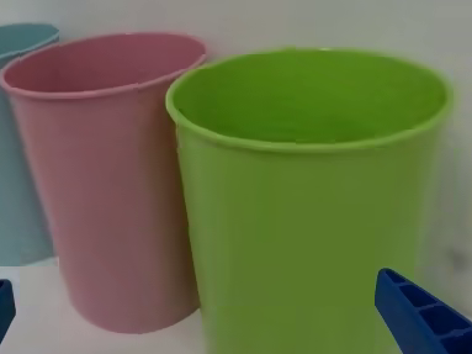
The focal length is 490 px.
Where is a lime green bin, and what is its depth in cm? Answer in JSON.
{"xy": [295, 193], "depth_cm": 23.4}
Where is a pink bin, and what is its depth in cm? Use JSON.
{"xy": [99, 141], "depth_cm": 32.8}
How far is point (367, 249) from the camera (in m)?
0.252
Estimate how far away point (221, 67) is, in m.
0.347
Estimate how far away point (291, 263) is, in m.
0.258
